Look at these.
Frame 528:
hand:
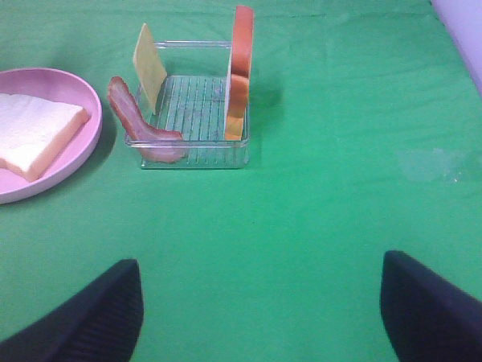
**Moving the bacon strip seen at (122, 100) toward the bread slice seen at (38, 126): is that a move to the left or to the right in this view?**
Left

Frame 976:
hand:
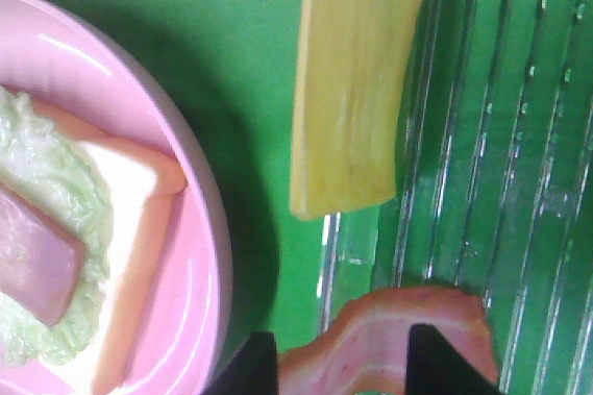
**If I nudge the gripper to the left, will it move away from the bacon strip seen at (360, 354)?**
Yes

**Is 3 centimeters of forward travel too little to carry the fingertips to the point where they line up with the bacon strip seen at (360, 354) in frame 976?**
Yes

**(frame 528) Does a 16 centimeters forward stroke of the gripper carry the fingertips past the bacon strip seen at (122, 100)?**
No

